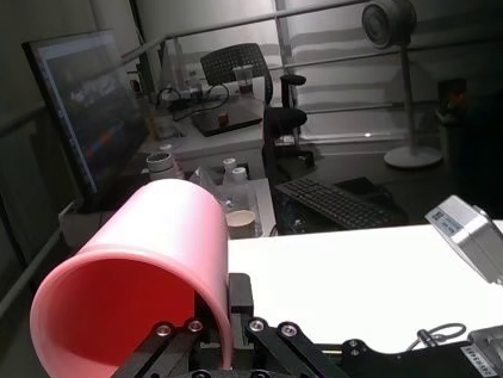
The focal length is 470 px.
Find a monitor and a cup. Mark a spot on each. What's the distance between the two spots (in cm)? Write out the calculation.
Monitor: pixel (80, 75), depth ≈ 113.9 cm
Cup: pixel (240, 221), depth ≈ 108.4 cm
Offset across the image ≈ 51.7 cm
Depth offset = 113.9 − 108.4 = 5.5 cm
Total distance = √(offset across the image² + depth offset²) = √(51.7² + 5.5²) = 52.0 cm
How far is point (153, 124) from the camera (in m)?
1.751
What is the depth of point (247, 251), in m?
0.764
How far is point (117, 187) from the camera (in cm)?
136.5
